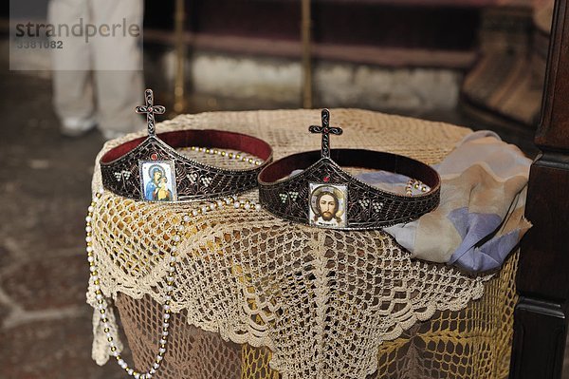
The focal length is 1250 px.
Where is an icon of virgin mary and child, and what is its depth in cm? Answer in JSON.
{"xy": [158, 183], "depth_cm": 139.0}
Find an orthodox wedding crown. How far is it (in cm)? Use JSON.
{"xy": [342, 189], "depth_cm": 129.7}
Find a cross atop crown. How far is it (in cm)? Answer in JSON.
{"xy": [325, 132], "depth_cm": 130.8}
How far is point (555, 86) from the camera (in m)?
1.30
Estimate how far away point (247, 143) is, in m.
1.59
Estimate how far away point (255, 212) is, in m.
1.38
